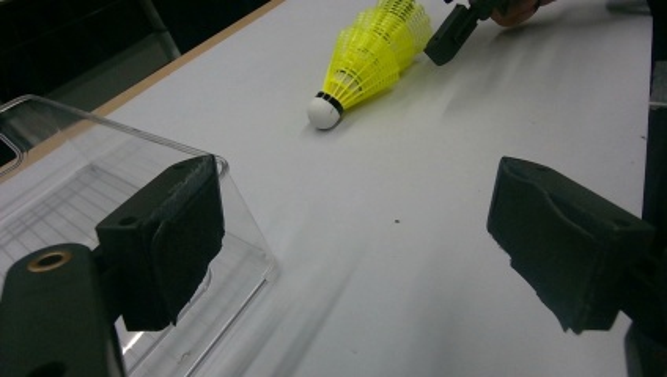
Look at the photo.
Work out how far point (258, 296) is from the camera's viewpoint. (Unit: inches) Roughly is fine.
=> 7 inches or so.
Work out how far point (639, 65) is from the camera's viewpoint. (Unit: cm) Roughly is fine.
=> Around 26 centimetres.
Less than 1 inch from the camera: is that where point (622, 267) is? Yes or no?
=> no
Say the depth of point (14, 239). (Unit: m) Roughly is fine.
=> It's roughly 0.27 metres from the lens.
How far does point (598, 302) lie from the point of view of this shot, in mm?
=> Approximately 66 millimetres.
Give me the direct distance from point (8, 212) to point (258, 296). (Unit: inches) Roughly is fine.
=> That's roughly 11 inches.
